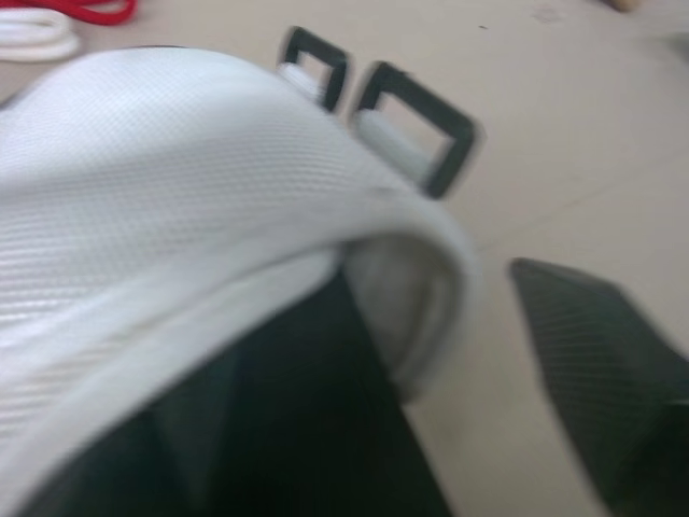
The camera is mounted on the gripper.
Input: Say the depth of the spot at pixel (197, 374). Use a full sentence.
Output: Measured from the camera, the spot at pixel (197, 374) is 6.3 centimeters away.
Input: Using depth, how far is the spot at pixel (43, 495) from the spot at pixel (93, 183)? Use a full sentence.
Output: The vector from the spot at pixel (43, 495) to the spot at pixel (93, 183) has a length of 4.5 centimeters.
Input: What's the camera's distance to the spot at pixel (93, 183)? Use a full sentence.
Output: Relative to the camera, the spot at pixel (93, 183) sits at a depth of 6.9 centimeters.
